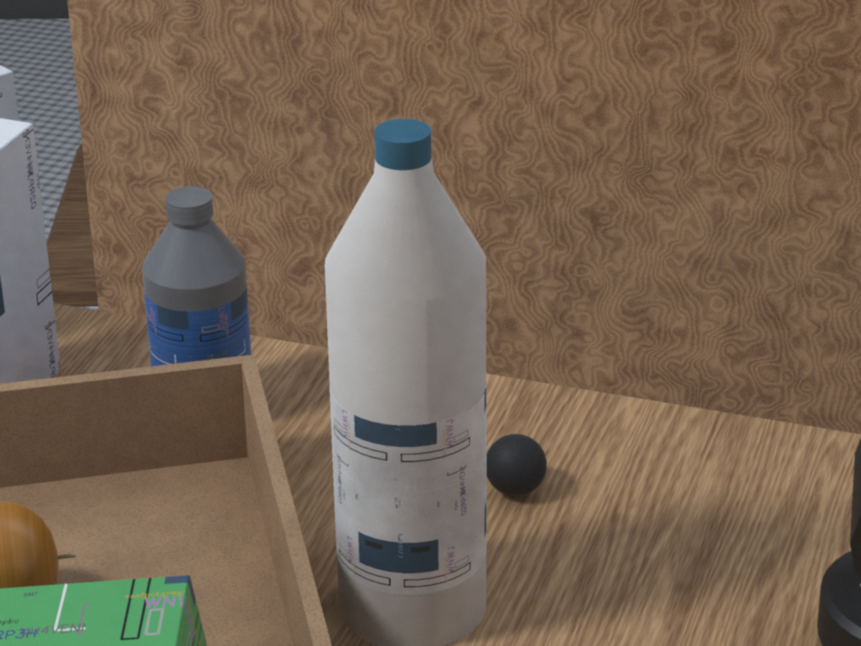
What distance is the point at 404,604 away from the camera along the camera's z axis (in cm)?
126.9

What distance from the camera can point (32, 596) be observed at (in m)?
1.166

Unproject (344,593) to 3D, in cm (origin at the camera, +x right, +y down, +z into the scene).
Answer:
(-5.1, 15.8, 129.6)

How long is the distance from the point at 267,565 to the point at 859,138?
0.588 metres

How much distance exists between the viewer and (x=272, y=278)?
188.5cm

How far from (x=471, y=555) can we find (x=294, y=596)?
10.5 cm

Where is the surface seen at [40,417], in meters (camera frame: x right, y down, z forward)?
(-0.248, 0.060, 1.410)

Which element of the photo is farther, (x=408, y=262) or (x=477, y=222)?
(x=477, y=222)

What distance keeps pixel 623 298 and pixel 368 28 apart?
0.976 feet

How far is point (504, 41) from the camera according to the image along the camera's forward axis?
1.706m

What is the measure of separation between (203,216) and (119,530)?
20.8 centimetres

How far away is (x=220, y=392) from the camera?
4.686 feet

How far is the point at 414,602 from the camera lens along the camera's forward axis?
4.161 ft

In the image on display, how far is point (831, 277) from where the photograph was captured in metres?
1.714

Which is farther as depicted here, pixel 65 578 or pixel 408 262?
pixel 65 578

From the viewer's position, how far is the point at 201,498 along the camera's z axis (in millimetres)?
1416

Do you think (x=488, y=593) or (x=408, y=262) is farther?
(x=488, y=593)
